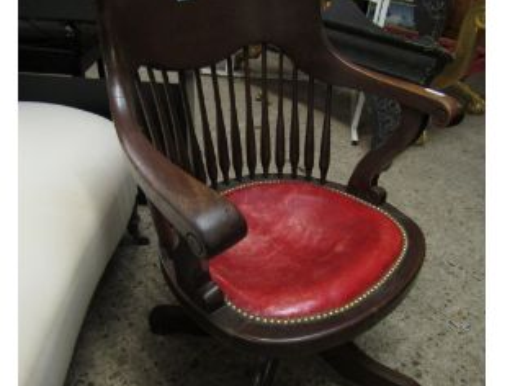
Measured from the camera, the closer of the spot at x=360, y=257 and the spot at x=192, y=375 is the spot at x=360, y=257.
As far as I can tell, the chair pedestal seen at x=264, y=377 is one hundred three centimetres from the camera.
The direct distance between the round seat cushion seen at x=304, y=252 and the chair pedestal seen at x=264, y=377 works out to twenty-seven centimetres.
The estimated depth of the round seat cushion seen at x=304, y=252 from the camera is ninety-four centimetres.
The camera depth at the spot at x=404, y=247 is ninety-four centimetres.
The range from the camera to the spot at x=313, y=211 is one hundred three centimetres.
The estimated distance from the spot at x=192, y=375 to the spot at x=360, y=257 is forty-nine centimetres.
The segment joining the spot at x=404, y=247 and the spot at x=313, y=211 has a length of nineteen centimetres.
